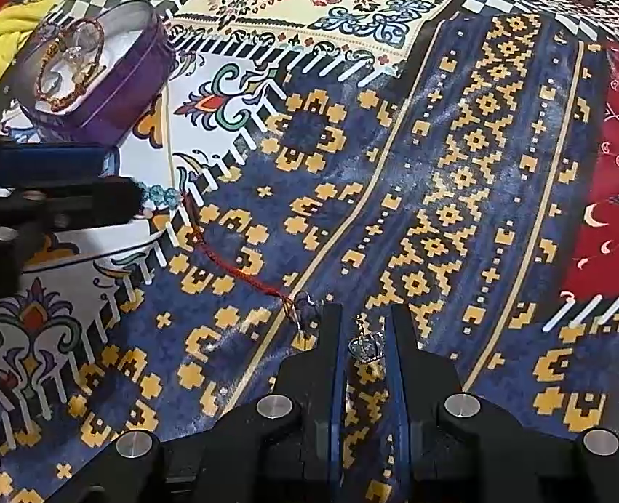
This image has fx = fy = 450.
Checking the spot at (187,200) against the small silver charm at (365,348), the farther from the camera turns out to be the spot at (187,200).
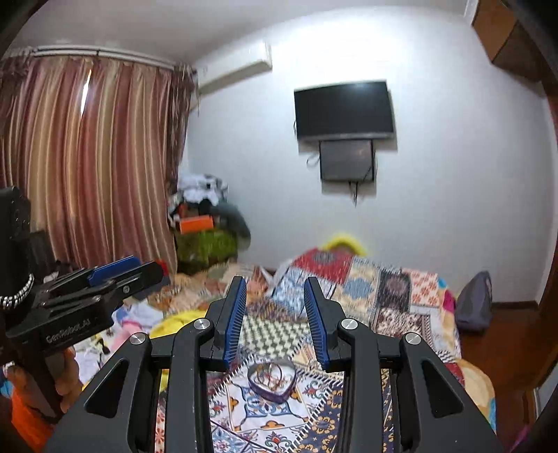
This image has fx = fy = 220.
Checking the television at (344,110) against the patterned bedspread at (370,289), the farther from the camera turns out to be the television.
